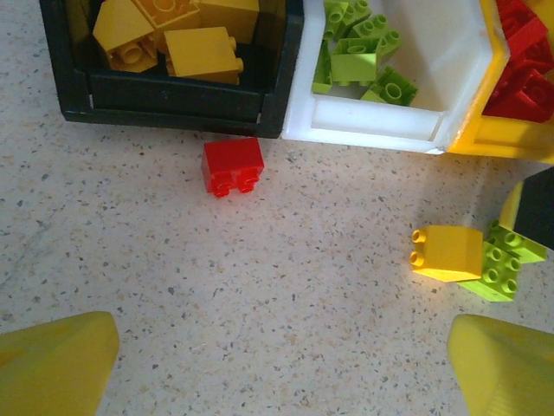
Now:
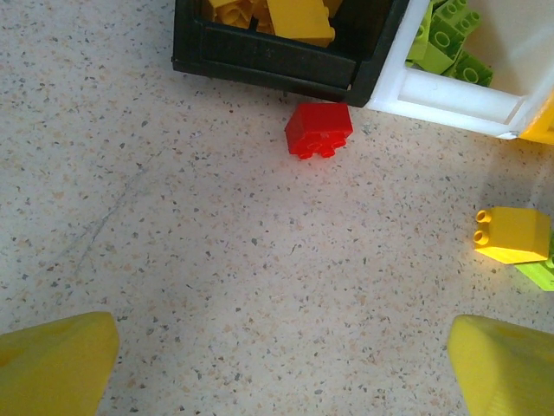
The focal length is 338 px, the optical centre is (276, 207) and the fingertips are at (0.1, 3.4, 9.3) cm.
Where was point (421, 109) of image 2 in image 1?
[338, 135]
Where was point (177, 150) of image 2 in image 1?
[82, 202]
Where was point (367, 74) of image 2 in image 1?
[273, 106]
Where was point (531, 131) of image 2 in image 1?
[457, 145]
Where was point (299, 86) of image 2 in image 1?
[206, 124]
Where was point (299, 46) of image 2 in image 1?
[196, 84]
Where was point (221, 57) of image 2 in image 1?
[114, 104]
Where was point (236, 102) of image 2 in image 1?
[147, 144]
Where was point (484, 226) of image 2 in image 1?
[419, 246]
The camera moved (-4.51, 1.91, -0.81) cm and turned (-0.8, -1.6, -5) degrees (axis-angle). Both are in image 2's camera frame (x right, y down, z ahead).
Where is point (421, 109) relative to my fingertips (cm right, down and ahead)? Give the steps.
Match in image 1: (338, 135)
Lens distortion: small
With the camera's turn undone = (338, 135) rotated by (0.8, 1.6, 5) degrees = (354, 136)
Shift in x = 354 - 421 = -67 px
Pixels from centre = 354 - 276 = 78 px
Depth = (focal length × move right - pixels from centre × move ahead) / shift = (338 × (-4.51) - 78 × (-0.81)) / (-67) = (-1524.38 - (-63.18)) / (-67) = -1461.2 / (-67) = 21.8 cm
Right of the camera = (x - centre x) × depth / focal length = (421 - 276) × 21.8 / 338 = 9.4 cm
Down from the camera = (y - centre y) × depth / focal length = (109 - 207) × 21.8 / 338 = -6.3 cm
From the fingertips = (right, down, depth) - fingertips = (9.4, -6.3, 21.8) - (0.1, 3.4, 9.3) = (9.3, -9.7, 12.5) cm
Between the fingers? no
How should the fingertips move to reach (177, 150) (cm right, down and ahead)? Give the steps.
Match in image 1: (82, 202)
Lens distortion: small
With the camera's turn undone = (82, 202) rotated by (0.8, 1.6, 5) degrees = (96, 181)
Shift in x = 96 - 177 = -81 px
Pixels from centre = 96 - 276 = -180 px
Depth = (focal length × move right - pixels from centre × move ahead) / shift = (338 × (-4.51) - (-180) × (-0.81)) / (-81) = (-1524.38 - 145.8) / (-81) = -1670.18 / (-81) = 20.6 cm
Right of the camera = (x - centre x) × depth / focal length = (177 - 276) × 20.6 / 338 = -6.0 cm
Down from the camera = (y - centre y) × depth / focal length = (150 - 207) × 20.6 / 338 = -3.5 cm
From the fingertips = (right, down, depth) - fingertips = (-6.0, -3.5, 20.6) - (0.1, 3.4, 9.3) = (-6.1, -6.9, 11.3) cm
Between the fingers? no
